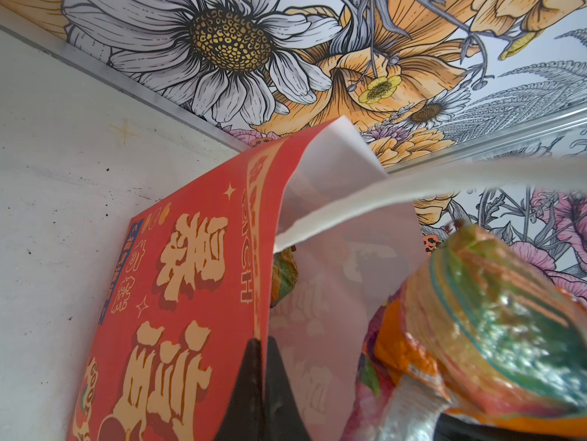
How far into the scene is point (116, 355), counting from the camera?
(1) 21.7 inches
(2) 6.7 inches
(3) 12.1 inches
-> (2)
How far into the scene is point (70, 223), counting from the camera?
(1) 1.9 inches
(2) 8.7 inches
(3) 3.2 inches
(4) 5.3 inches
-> (2)
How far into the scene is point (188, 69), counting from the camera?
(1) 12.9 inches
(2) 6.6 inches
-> (1)
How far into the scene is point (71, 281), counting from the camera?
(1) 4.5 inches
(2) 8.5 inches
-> (2)
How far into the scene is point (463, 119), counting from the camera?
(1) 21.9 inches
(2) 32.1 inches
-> (1)
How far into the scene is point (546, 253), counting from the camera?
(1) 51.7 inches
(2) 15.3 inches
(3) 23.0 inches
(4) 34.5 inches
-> (3)
